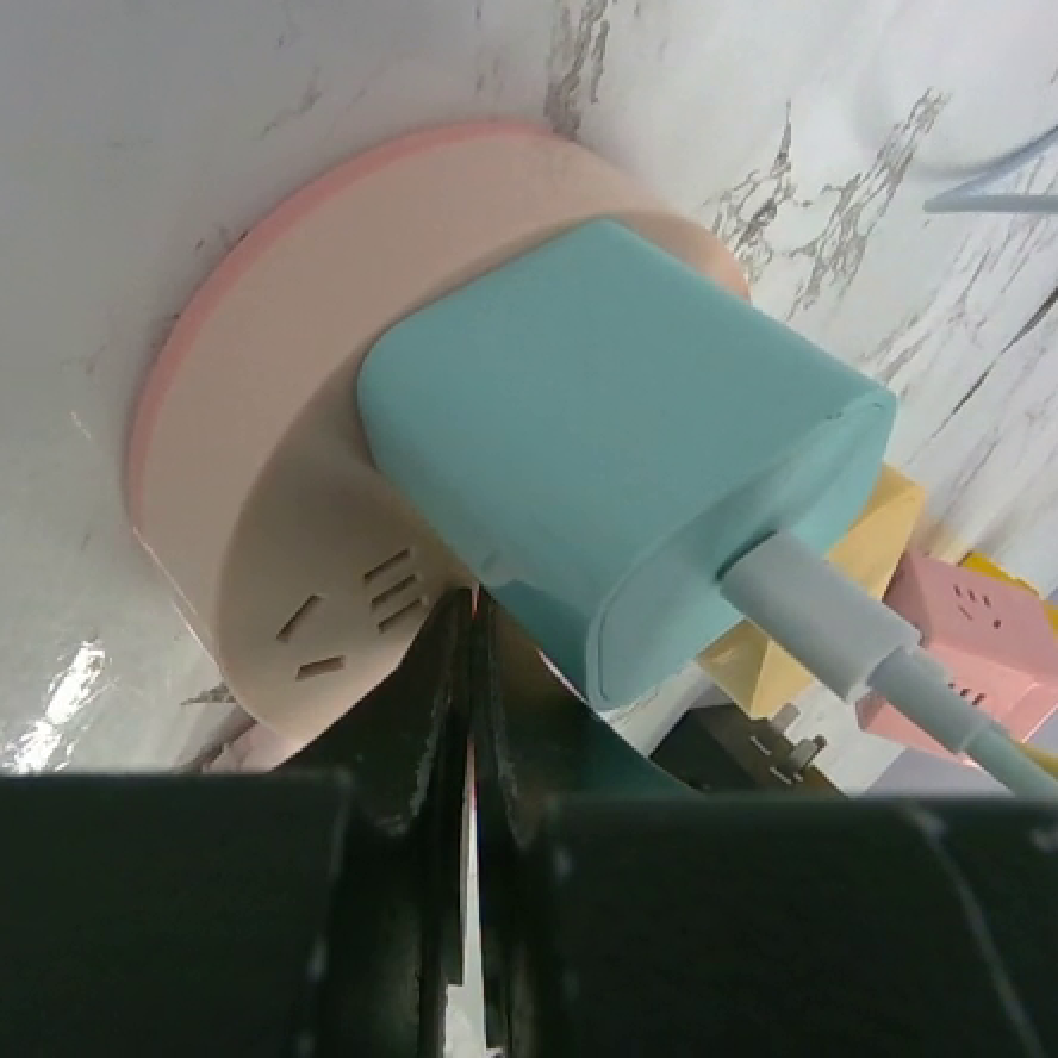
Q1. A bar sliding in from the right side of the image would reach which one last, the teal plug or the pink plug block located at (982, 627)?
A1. the teal plug

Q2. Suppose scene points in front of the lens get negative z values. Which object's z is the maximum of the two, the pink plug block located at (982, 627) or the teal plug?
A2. the teal plug

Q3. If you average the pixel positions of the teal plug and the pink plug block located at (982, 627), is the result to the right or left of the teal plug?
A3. right

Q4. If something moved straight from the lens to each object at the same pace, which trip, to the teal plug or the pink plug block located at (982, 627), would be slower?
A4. the pink plug block

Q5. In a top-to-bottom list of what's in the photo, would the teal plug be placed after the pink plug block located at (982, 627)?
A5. no

